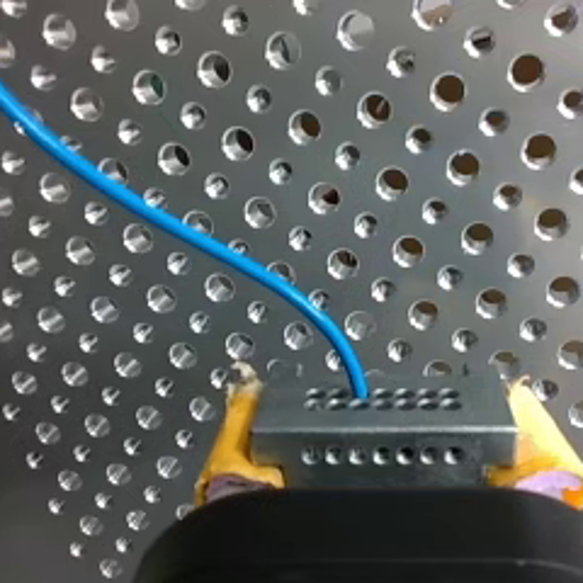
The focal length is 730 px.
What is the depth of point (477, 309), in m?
0.213
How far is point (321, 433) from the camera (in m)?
0.108
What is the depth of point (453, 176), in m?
0.200
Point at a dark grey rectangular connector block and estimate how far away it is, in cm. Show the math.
Location: (419, 436)
Edges: (253, 434), (515, 430)
Span in pixels = √((515 − 253)² + (434 − 430)²) = 262 px
Real span ≈ 3.9 cm
Depth = focal length × real span ÷ span in pixels = 730 × 3.9 ÷ 262 = 10.9 cm
